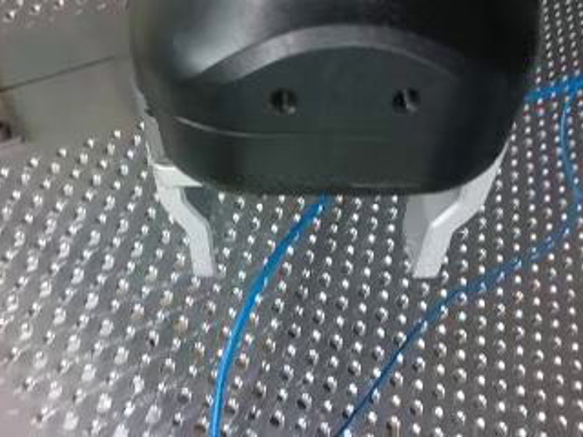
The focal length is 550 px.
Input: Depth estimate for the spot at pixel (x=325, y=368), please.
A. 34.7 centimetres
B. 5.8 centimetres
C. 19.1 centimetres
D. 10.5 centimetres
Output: A
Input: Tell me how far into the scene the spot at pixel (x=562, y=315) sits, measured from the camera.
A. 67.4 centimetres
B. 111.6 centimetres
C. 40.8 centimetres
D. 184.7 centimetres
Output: C
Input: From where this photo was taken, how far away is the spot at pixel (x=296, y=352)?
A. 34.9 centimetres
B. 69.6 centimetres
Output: A
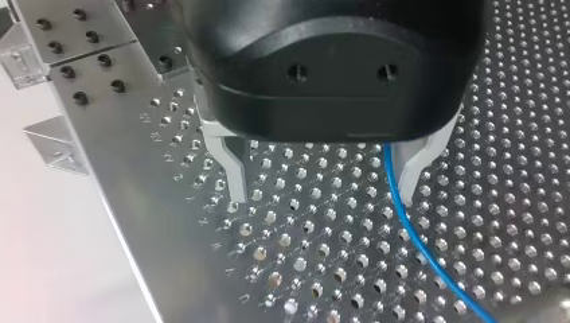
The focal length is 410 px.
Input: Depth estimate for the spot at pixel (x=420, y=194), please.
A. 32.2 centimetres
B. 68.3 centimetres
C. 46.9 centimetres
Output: A
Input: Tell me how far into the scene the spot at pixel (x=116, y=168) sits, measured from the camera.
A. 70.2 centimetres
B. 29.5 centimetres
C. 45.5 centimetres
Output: B
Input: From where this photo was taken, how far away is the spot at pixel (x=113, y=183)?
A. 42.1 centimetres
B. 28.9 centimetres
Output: B
